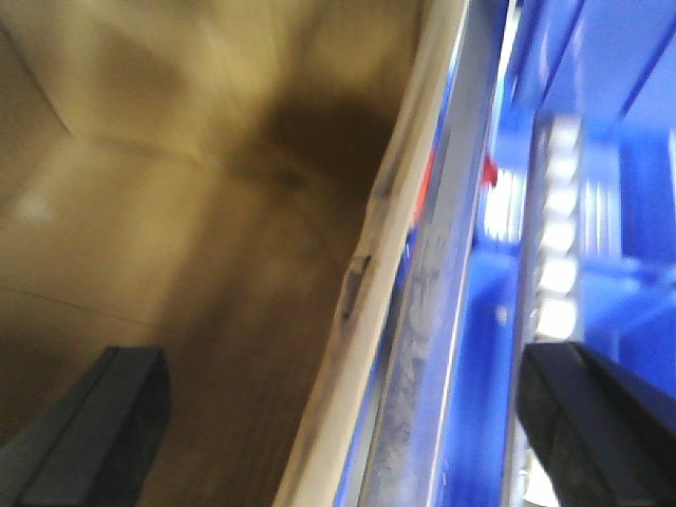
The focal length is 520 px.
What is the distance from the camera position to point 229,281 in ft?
1.160

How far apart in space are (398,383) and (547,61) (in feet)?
0.932

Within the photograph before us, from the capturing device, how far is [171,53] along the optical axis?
335mm

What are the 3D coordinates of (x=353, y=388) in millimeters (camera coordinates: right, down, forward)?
(4, 37, 129)

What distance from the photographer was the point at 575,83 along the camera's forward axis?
0.426 meters

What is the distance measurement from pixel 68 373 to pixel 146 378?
0.263m

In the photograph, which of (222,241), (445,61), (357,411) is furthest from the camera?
(222,241)

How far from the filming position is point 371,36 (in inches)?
11.24

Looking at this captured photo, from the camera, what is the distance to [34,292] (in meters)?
0.352

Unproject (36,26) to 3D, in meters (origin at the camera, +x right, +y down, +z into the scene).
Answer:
(-0.190, -0.133, 0.333)

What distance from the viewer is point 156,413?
107 mm

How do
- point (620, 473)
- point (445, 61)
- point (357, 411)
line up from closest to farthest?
1. point (620, 473)
2. point (357, 411)
3. point (445, 61)

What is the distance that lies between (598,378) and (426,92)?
0.371 feet

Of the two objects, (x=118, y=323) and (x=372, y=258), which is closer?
(x=372, y=258)

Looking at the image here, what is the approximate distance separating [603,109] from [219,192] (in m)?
0.325

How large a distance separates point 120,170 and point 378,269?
12.58 inches

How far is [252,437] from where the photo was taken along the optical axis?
0.301 m

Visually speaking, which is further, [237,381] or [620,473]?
[237,381]

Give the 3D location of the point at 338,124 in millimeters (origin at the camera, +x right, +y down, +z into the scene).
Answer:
(1, -75, 346)

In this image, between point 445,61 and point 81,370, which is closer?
point 445,61

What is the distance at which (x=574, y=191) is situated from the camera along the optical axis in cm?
41.6

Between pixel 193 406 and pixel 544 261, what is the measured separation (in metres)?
0.266

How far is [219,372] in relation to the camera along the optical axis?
0.322 meters
